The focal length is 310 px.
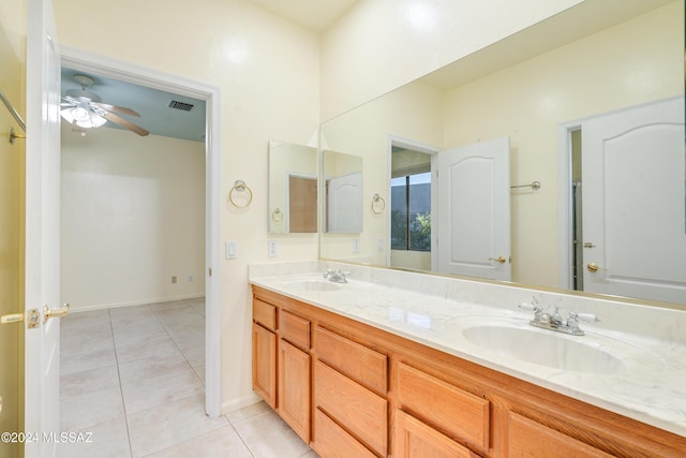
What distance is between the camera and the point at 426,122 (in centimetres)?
174

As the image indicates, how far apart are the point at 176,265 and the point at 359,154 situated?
4280mm

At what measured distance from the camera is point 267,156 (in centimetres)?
222

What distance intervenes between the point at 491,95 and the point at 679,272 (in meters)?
0.98

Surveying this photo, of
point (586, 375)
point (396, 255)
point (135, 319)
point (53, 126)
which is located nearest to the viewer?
point (586, 375)

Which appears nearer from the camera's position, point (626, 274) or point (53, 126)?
point (626, 274)

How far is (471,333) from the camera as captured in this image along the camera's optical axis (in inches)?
44.9

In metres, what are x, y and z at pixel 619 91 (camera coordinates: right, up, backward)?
(0.97, 0.48, -1.08)

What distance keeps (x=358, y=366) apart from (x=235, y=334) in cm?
115

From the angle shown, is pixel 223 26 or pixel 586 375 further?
pixel 223 26

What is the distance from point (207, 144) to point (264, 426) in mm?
1830

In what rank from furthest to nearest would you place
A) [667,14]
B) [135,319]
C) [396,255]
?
[135,319], [396,255], [667,14]

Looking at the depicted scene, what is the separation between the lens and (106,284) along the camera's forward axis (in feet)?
14.9

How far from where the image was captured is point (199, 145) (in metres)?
5.42

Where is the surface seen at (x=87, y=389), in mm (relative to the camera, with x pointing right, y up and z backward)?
(-1917, -1206, -2314)

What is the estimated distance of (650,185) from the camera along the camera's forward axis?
3.34 ft

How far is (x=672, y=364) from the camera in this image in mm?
821

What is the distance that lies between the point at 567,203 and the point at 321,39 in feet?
7.27

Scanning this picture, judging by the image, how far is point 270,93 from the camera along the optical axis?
225 cm

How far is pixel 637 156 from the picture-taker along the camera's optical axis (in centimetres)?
104

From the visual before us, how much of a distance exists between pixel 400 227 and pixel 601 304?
1027mm

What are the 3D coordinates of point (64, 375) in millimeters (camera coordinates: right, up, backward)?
(-2267, -1197, -2516)

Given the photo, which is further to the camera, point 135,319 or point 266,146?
point 135,319
